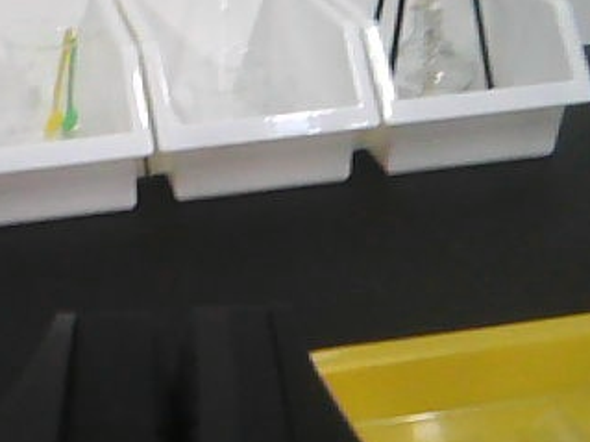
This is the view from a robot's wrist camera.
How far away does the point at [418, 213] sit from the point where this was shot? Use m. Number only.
0.644
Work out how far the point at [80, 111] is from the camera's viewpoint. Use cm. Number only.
69.8
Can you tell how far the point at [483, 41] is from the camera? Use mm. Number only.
747
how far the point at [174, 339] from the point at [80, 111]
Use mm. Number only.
619
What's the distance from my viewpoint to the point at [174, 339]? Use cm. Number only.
10.6
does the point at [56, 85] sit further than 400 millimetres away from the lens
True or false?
True
